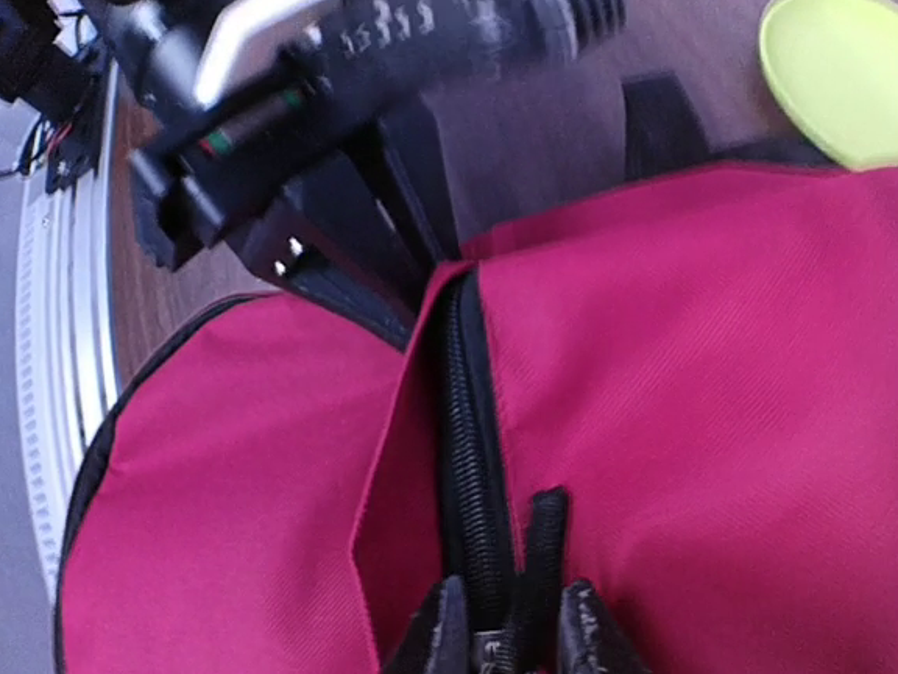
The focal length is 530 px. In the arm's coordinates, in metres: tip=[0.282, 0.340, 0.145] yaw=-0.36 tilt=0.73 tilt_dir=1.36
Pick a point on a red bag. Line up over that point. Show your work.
Red bag: at (739, 359)
Spot straight below the gripper: (512, 600)
Error right in the image ≈ 0.047 m
Error up in the image ≈ 0.045 m
Image right, in the arm's axes = (cos(yaw), sin(yaw)) = (cos(-0.36), sin(-0.36)) = (0.936, -0.352)
Image up, in the arm's axes = (-sin(yaw), cos(yaw)) = (0.352, 0.936)
Move = error right * image right + error up * image up = 0.047 * (0.936, -0.352) + 0.045 * (0.352, 0.936) = (0.060, 0.026) m
Target = tip + move = (0.282, 0.340) + (0.060, 0.026) = (0.342, 0.366) m
Length of the move = sqrt(0.060^2 + 0.026^2) = 0.065 m
Lined up before moving (within 0.02 m)? 0.065 >= 0.02, so no
